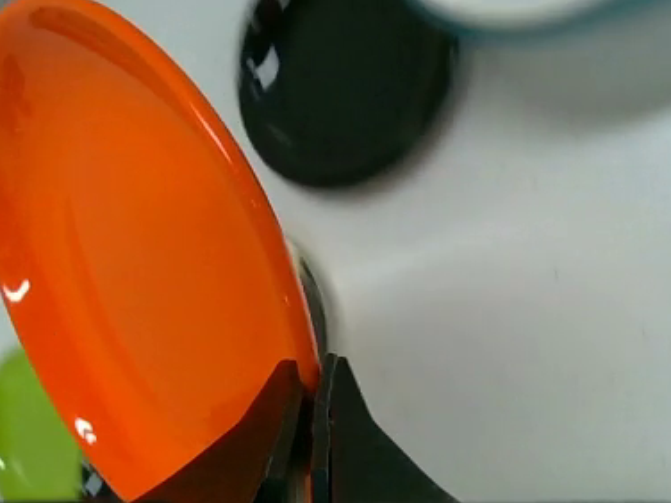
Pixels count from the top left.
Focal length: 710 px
pixel <341, 52> or pixel <245, 284> in front - Pixel <245, 284>.
pixel <361, 270> to pixel <413, 334> dist - 0.047 m.
pixel <361, 270> behind pixel <316, 478> (depth) - 0.307 m.
